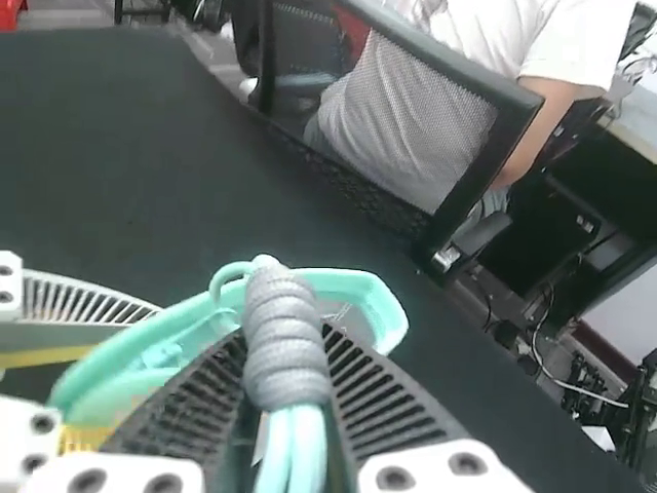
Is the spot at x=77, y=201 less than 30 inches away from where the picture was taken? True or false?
True.
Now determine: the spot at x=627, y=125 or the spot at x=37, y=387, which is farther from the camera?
spot at x=627, y=125
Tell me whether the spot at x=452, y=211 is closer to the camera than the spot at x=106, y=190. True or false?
False.
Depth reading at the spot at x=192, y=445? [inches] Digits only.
3.1
